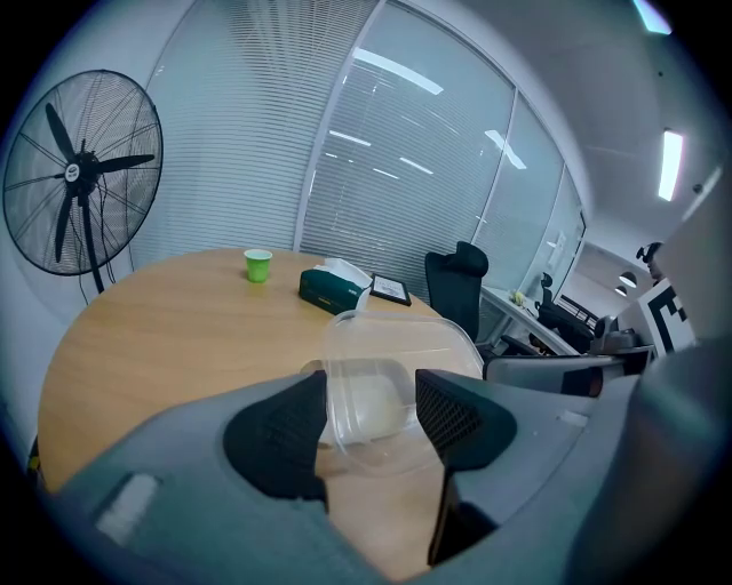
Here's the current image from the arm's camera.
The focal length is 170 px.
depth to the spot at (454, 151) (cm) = 77
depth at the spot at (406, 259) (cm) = 103
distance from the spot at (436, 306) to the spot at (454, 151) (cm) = 90
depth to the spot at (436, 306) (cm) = 87
